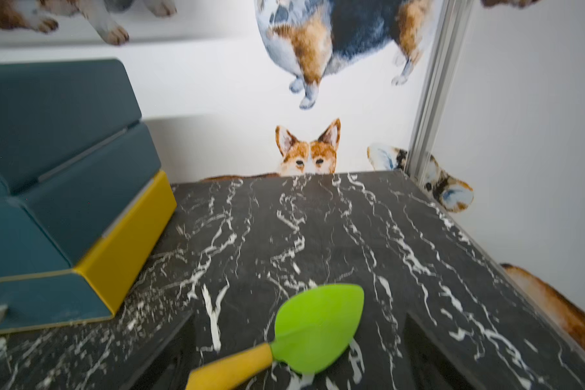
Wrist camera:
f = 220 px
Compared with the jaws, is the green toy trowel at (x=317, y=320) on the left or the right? Right.
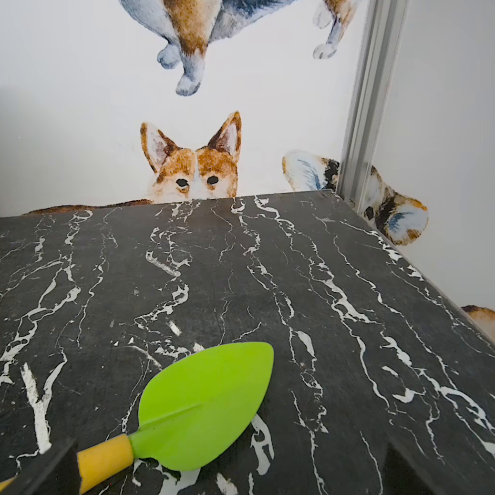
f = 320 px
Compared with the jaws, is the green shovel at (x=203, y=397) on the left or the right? Left.
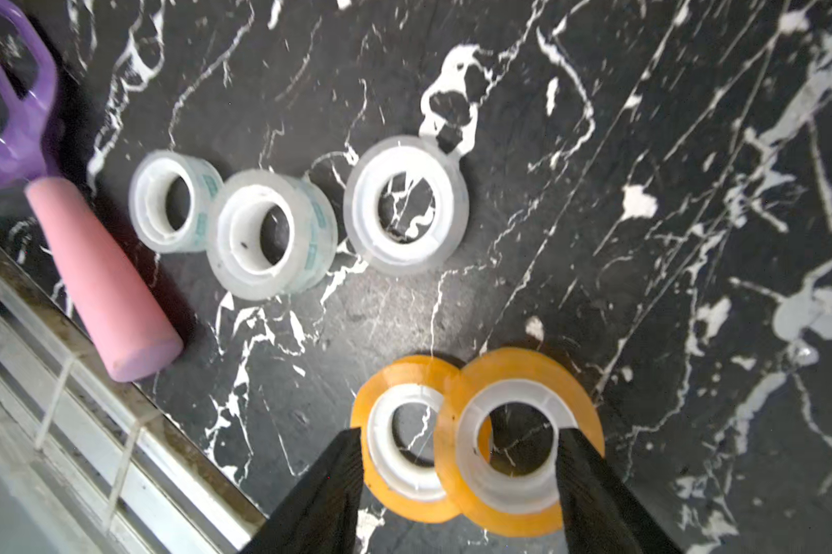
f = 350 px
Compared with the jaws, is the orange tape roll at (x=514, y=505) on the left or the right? Right.
